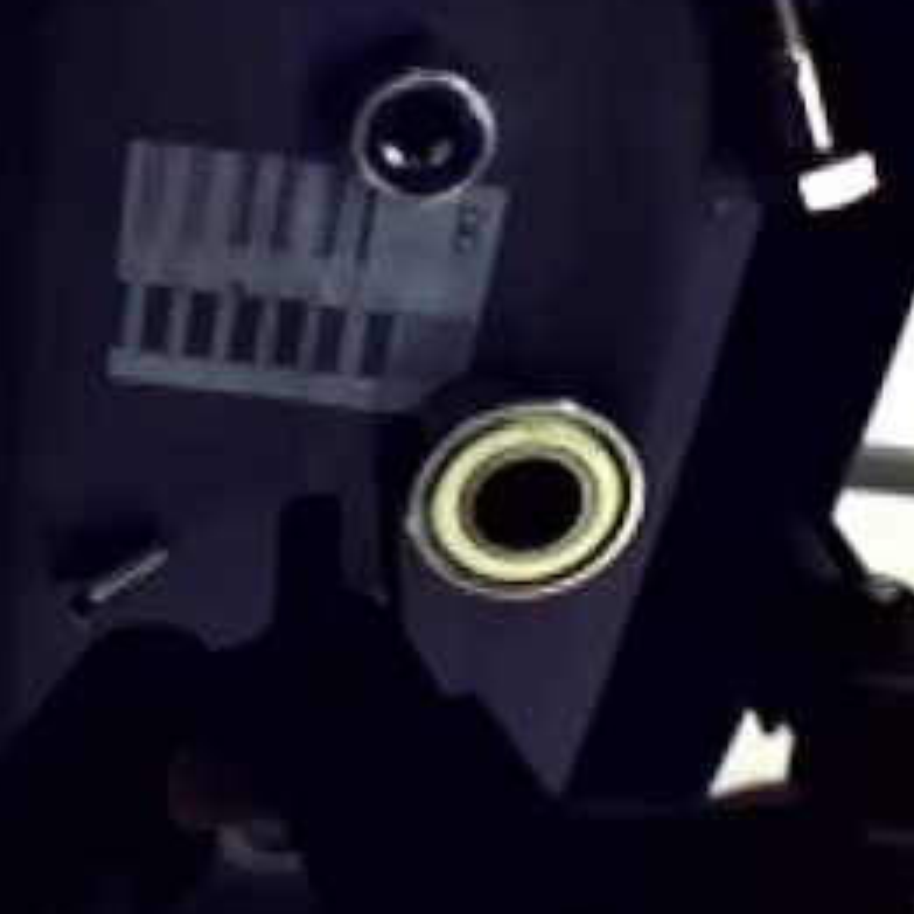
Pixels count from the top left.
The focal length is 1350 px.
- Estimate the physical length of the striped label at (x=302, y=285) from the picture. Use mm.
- 50 millimetres.
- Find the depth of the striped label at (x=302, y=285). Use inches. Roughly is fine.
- 7 inches.
